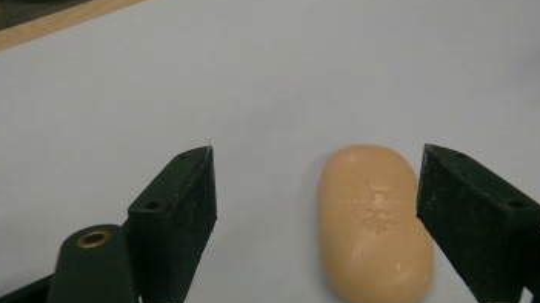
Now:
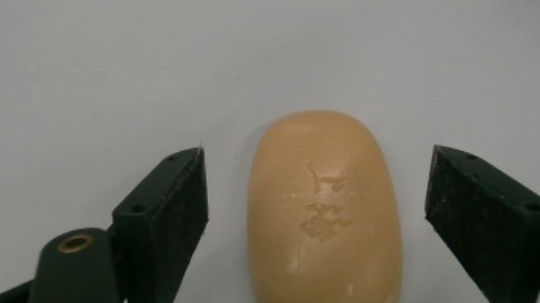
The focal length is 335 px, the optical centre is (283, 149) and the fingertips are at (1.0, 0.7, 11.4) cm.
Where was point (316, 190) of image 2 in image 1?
[372, 199]
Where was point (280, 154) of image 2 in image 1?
[344, 172]
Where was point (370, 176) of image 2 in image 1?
[408, 191]
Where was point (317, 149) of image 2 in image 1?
[371, 170]
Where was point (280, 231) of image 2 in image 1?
[347, 225]
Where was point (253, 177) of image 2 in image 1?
[321, 188]
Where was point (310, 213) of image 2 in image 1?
[368, 213]
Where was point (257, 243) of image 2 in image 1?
[328, 233]
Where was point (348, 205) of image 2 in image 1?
[395, 210]
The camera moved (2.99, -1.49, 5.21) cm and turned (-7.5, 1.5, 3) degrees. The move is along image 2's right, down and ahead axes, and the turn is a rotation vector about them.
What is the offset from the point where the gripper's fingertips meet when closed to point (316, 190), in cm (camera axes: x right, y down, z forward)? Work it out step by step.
Same point in image 1: (372, 199)
Lens distortion: small
Without the rotation = (372, 199) rotated by (7.5, -1.5, -3) degrees = (363, 150)
Disparity in x = 363 - 316 = 47 px
Pixels from centre = 363 - 283 = 80 px
Depth = (focal length · move right - pixels from centre · move ahead) / disparity = (335 · 2.99 - 80 · 5.21) / 47 = (1001.65 - 416.8) / 47 = 584.85 / 47 = 12.4 cm
Right of the camera = (x - centre x) · depth / focal length = (316 - 283) · 12.4 / 335 = 1.2 cm
Down from the camera = (y - centre y) · depth / focal length = (190 - 149) · 12.4 / 335 = 1.5 cm
From the fingertips = (right, down, depth) - fingertips = (1.2, 1.5, 12.4) - (1.0, 0.7, 11.4) = (0.2, 0.8, 1.0) cm
Is that point where the fingertips would close? maybe
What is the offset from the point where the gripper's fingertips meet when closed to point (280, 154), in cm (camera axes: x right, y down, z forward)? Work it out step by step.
Same point in image 1: (344, 172)
Lens distortion: small
Without the rotation = (344, 172) rotated by (7.5, -1.5, -3) degrees = (335, 125)
Disparity in x = 335 - 280 = 55 px
Pixels from centre = 335 - 283 = 52 px
Depth = (focal length · move right - pixels from centre · move ahead) / disparity = (335 · 2.99 - 52 · 5.21) / 55 = (1001.65 - 270.92) / 55 = 730.73 / 55 = 13.3 cm
Right of the camera = (x - centre x) · depth / focal length = (280 - 283) · 13.3 / 335 = -0.1 cm
Down from the camera = (y - centre y) · depth / focal length = (154 - 149) · 13.3 / 335 = 0.2 cm
From the fingertips = (right, down, depth) - fingertips = (-0.1, 0.2, 13.3) - (1.0, 0.7, 11.4) = (-1.1, -0.5, 1.9) cm
Is that point where the fingertips would close? no
